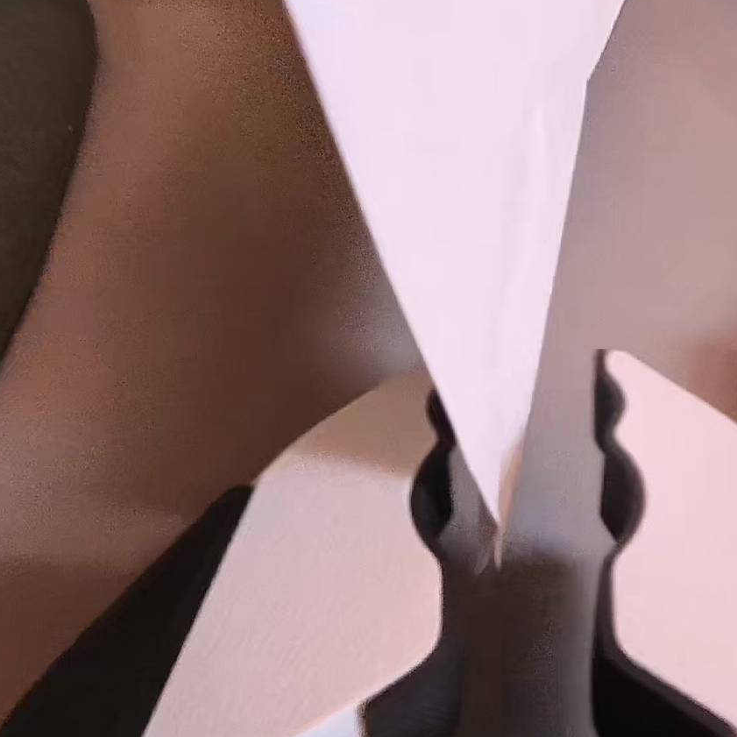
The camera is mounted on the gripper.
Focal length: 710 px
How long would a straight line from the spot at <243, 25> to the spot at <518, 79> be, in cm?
19.5

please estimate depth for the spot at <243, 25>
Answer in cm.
25.5

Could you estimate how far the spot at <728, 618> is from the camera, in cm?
6.7

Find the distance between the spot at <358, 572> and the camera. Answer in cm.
8.2

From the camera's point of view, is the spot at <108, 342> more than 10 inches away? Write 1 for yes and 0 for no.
0

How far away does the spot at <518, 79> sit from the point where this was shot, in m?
0.084

